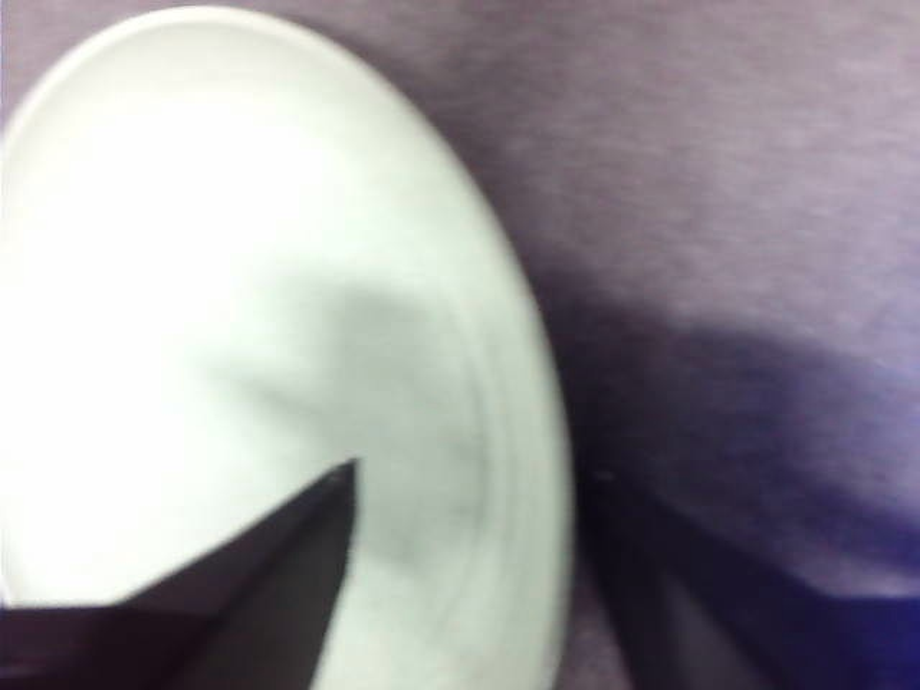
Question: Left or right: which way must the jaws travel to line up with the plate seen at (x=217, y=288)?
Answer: Left

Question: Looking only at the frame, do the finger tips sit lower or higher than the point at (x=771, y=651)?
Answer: Higher

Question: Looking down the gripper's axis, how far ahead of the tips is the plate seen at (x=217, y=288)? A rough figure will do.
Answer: 2 inches

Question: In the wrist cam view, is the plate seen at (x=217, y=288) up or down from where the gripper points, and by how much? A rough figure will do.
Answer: 1 inch up

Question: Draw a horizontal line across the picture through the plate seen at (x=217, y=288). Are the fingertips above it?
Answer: No

